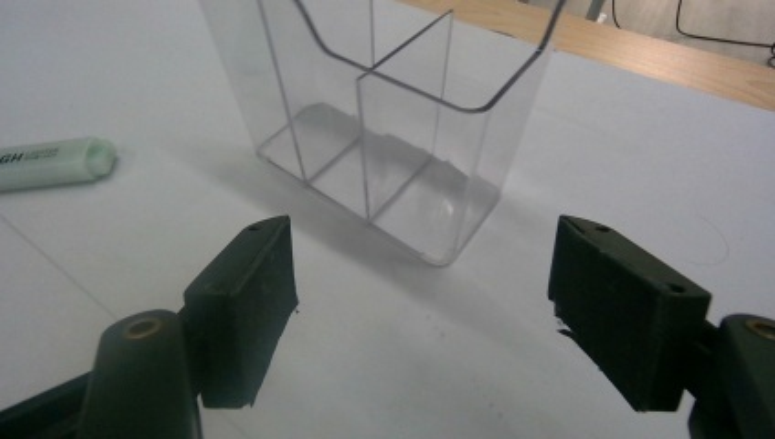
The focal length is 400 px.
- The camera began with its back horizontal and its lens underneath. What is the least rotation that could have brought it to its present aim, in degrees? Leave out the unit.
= 37
